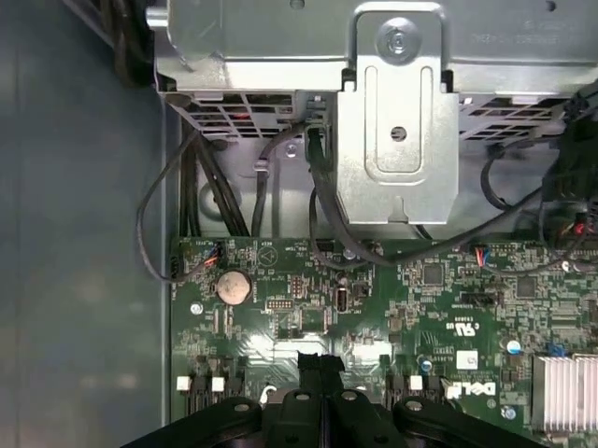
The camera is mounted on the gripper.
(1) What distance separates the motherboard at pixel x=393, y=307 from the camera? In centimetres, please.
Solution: 23.2 cm.
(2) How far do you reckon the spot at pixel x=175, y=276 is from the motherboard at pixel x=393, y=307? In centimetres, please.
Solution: 13.6 cm.
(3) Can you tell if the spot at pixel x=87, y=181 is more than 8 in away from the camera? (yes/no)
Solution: No.
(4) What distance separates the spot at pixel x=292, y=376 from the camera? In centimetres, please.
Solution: 23.3 cm.
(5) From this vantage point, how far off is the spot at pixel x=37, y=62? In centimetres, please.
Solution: 11.9 cm.
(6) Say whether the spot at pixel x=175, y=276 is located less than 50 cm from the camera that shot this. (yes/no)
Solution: Yes.
